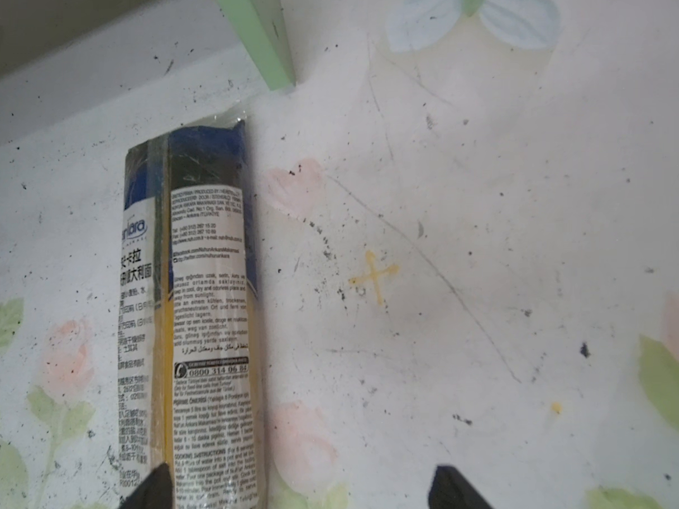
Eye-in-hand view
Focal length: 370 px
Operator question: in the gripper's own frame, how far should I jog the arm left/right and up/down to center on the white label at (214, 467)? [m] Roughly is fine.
Go 0.04 metres left and 0.06 metres down.

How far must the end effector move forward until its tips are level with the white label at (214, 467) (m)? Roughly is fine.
About 0.05 metres, forward only.

